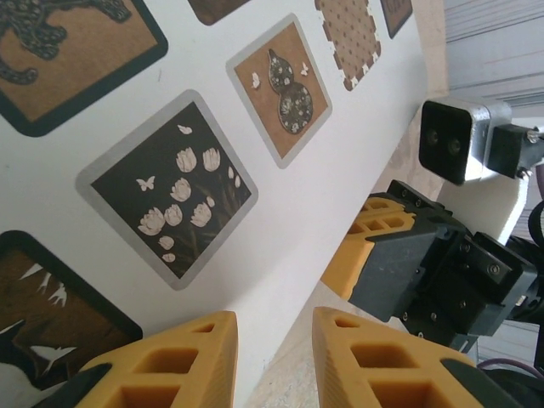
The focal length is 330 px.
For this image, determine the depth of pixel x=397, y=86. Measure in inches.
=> It's about 6.7in away.
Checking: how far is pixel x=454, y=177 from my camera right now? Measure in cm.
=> Looks like 17.8cm.
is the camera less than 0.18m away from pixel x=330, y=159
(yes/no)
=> Yes.
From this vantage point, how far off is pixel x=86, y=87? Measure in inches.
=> It's about 2.7in away.
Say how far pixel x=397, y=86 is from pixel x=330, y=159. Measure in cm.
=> About 7.2cm apart.
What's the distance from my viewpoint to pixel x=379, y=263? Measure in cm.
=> It's roughly 16.4cm from the lens.
